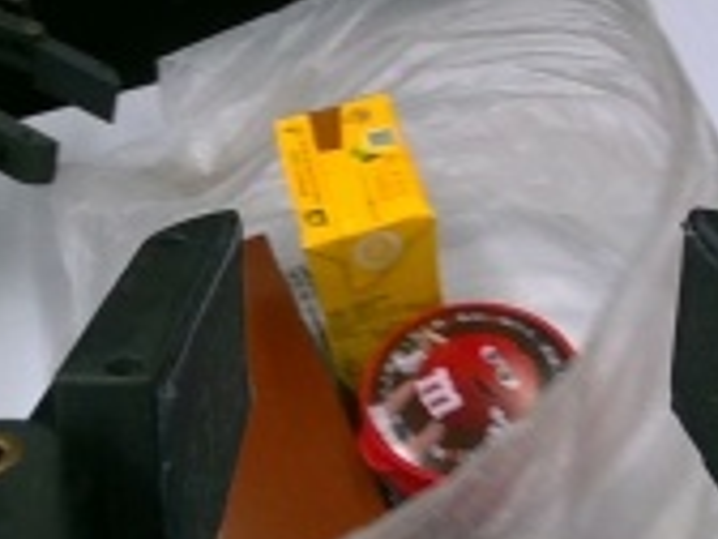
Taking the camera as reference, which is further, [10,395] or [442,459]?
[10,395]

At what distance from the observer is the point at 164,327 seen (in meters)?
0.078

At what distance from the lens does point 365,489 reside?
0.275 m

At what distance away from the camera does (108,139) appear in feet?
1.644

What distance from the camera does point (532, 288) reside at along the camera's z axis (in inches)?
15.01

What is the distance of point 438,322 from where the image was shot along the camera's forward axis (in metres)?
0.285

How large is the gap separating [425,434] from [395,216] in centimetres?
6.3

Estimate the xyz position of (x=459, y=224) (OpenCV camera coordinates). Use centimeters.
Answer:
(4.4, -2.0, 40.2)

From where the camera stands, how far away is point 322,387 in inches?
11.94

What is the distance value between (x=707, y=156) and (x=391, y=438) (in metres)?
0.117

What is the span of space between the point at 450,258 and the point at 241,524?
164 mm

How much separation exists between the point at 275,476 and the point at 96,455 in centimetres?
21.8

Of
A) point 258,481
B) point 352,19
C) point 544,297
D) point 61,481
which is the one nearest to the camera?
point 61,481

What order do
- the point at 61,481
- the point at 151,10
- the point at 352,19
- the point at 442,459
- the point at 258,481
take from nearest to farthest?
the point at 61,481 → the point at 442,459 → the point at 258,481 → the point at 352,19 → the point at 151,10

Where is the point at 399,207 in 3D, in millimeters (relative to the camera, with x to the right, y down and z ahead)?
(12, -19, 275)

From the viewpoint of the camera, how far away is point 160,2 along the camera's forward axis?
1.263 m

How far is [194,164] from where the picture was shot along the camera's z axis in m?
0.333

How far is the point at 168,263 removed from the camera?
0.090m

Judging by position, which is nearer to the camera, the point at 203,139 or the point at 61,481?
the point at 61,481

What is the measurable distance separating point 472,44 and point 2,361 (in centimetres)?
23.9

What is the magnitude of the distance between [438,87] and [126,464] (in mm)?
303

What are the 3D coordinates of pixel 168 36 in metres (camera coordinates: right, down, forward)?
(-0.268, -0.330, 1.301)

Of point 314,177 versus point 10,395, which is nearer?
point 314,177
